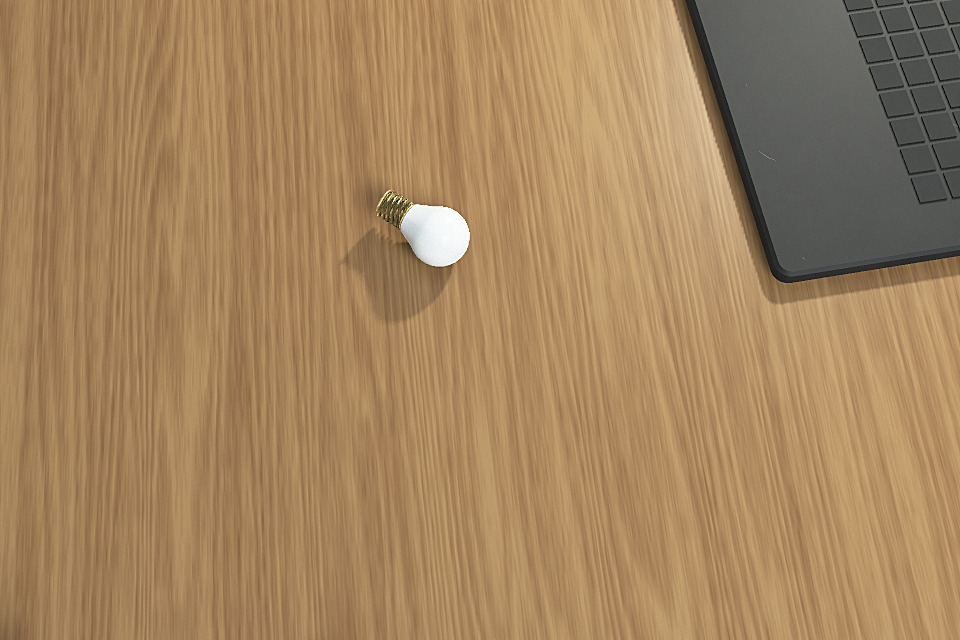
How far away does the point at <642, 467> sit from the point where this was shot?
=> 67.8 cm
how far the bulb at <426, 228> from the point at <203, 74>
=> 17.8 cm
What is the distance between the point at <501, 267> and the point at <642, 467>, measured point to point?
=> 13.4 cm
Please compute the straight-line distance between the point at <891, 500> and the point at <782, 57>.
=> 26.6 cm
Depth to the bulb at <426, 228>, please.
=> 69.8 cm
